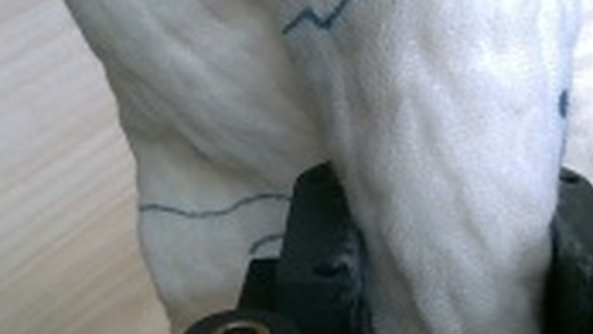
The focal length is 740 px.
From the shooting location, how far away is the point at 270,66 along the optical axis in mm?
100

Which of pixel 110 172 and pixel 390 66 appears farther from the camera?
pixel 110 172

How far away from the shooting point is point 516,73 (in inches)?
3.01

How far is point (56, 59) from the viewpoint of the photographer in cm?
29.0

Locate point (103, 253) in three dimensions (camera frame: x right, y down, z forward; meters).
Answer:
(-0.069, 0.032, 0.278)

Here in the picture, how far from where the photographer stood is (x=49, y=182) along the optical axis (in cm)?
27.8

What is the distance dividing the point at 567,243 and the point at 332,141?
0.098 ft

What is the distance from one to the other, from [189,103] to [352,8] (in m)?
0.04

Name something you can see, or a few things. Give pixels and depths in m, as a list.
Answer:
- cloth (383, 22): 0.078 m

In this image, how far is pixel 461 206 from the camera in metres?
0.08

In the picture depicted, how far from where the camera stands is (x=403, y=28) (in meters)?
0.08

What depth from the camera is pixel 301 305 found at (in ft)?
0.25

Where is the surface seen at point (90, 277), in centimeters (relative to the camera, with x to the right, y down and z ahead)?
(-7.3, 4.0, 27.5)

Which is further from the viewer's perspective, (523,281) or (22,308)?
(22,308)

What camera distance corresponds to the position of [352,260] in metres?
0.08

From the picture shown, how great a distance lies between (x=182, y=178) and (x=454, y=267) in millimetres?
57

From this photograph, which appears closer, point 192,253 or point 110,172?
point 192,253
